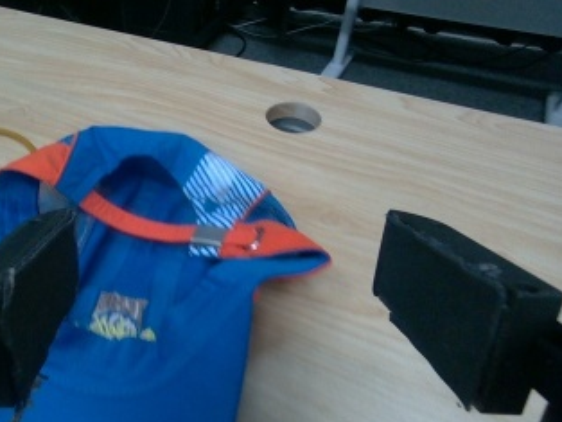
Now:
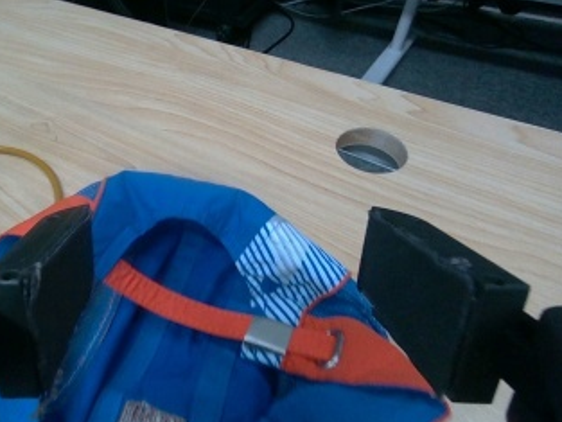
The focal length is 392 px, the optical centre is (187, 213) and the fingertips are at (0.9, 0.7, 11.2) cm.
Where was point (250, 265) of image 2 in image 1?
[194, 189]
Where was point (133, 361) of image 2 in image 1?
[106, 267]
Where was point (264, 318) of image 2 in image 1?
[206, 227]
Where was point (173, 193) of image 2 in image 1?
[131, 138]
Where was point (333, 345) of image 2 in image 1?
[255, 236]
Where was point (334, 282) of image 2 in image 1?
[257, 195]
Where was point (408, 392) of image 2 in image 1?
[304, 254]
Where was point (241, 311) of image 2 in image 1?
[189, 226]
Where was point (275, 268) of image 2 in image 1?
[213, 189]
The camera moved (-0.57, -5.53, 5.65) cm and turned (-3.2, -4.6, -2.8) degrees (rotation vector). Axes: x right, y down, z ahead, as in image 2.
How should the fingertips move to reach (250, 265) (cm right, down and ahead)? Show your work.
In image 1: (194, 189)
Lens distortion: small
With the camera's turn undone = (194, 189) rotated by (3.2, 4.6, 2.8) degrees = (227, 168)
Shift in y = 168 - 265 = -97 px
Pixels from centre = 168 - 213 = -45 px
Depth = (focal length × move down - pixels from centre × move ahead) / shift = (392 × (-5.53) - (-45) × 5.65) / (-97) = (-2167.76 - (-254.25)) / (-97) = -1913.51 / (-97) = 19.7 cm
Right of the camera = (x - centre x) × depth / focal length = (250 - 187) × 19.7 / 392 = 3.2 cm
Down from the camera = (y - centre y) × depth / focal length = (265 - 213) × 19.7 / 392 = 2.6 cm
From the fingertips = (right, down, depth) - fingertips = (3.2, 2.6, 19.7) - (0.9, 0.7, 11.2) = (2.3, 1.9, 8.5) cm
Between the fingers? no
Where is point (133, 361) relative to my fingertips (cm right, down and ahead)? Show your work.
In image 1: (106, 267)
Lens distortion: small
With the camera's turn undone = (106, 267) rotated by (3.2, 4.6, 2.8) degrees = (137, 241)
Shift in y = 241 - 361 = -120 px
Pixels from centre = 241 - 213 = 28 px
Depth = (focal length × move down - pixels from centre × move ahead) / shift = (392 × (-5.53) - 28 × 5.65) / (-120) = (-2167.76 - 158.2) / (-120) = -2325.96 / (-120) = 19.4 cm
Right of the camera = (x - centre x) × depth / focal length = (133 - 187) × 19.4 / 392 = -2.7 cm
Down from the camera = (y - centre y) × depth / focal length = (361 - 213) × 19.4 / 392 = 7.3 cm
From the fingertips = (right, down, depth) - fingertips = (-2.7, 7.3, 19.4) - (0.9, 0.7, 11.2) = (-3.6, 6.6, 8.2) cm
Between the fingers? no
